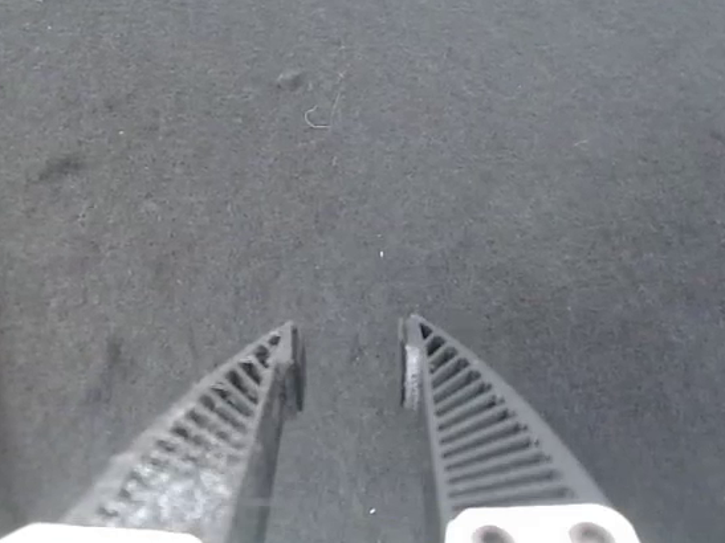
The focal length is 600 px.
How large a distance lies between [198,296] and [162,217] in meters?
0.03

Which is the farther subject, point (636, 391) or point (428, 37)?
point (428, 37)

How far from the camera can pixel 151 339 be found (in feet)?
0.60

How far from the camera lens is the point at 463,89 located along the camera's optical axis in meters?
0.22

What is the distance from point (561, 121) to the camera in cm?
20.7

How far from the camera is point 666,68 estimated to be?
0.21 metres

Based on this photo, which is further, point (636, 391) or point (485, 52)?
point (485, 52)

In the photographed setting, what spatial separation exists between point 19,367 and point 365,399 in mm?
105

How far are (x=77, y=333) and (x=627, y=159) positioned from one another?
7.24 inches

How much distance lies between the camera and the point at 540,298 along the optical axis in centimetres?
18.1

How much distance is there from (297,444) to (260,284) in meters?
0.05

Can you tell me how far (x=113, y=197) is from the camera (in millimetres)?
206

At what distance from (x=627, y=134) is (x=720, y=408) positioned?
92mm

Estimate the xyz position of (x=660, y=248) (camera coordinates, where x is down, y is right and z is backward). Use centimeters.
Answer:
(-0.7, 9.1, -18.5)

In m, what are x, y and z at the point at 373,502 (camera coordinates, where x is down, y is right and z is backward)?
(0.062, 0.003, -0.161)

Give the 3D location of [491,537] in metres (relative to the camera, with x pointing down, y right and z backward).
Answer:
(0.034, 0.016, -0.078)

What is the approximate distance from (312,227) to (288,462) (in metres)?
0.07

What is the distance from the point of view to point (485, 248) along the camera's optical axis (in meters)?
0.19

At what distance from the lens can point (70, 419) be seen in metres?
0.17

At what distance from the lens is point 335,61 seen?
0.23m
